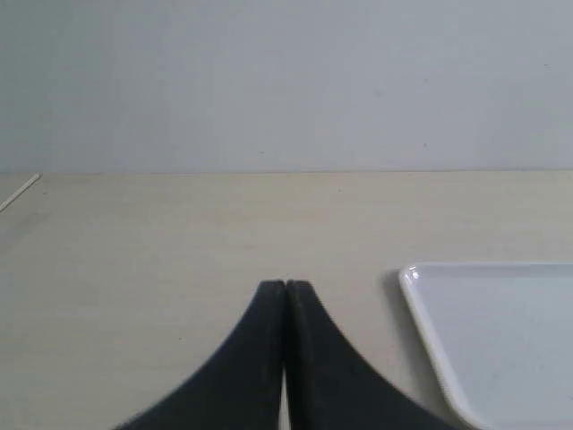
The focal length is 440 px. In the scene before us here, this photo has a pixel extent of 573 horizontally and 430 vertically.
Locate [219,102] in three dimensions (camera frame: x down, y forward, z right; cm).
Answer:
(-13.2, 62.7, -9.2)

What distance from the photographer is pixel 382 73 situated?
61.2cm

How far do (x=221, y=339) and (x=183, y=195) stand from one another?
0.29 metres

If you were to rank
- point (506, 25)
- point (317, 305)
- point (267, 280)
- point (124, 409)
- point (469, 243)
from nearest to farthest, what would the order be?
1. point (317, 305)
2. point (124, 409)
3. point (267, 280)
4. point (469, 243)
5. point (506, 25)

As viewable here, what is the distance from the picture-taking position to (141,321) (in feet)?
1.31

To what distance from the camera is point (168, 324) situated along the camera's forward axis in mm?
397

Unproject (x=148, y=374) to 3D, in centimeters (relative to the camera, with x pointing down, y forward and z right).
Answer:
(14.1, 34.8, -10.7)

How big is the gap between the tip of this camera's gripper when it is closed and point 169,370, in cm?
27.2

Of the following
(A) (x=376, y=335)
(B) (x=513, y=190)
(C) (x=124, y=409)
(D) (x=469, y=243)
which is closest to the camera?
(C) (x=124, y=409)

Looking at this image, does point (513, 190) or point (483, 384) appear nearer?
point (483, 384)

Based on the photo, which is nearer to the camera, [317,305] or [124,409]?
[317,305]

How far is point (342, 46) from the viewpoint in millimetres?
591

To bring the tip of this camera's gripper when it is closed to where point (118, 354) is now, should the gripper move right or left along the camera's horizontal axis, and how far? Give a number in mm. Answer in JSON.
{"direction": "left", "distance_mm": 139}

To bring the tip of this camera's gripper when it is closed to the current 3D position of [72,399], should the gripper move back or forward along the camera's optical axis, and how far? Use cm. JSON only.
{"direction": "forward", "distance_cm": 20.9}

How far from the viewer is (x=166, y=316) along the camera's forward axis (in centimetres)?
40.6

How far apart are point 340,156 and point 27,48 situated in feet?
1.49

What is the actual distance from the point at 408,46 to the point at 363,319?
378mm

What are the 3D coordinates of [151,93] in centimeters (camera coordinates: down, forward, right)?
(-14.1, 61.7, -18.5)

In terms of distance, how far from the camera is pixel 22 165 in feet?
2.22

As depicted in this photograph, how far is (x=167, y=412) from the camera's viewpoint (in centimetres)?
6.1

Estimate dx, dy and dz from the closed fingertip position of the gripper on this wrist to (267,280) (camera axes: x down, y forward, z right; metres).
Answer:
(0.056, 0.331, -0.020)

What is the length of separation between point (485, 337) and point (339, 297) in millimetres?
129

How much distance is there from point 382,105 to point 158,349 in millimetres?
444

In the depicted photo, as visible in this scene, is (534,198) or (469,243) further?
(534,198)

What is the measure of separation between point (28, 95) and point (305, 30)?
1.286ft

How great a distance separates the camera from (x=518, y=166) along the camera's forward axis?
0.69 meters

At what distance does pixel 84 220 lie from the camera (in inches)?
22.12
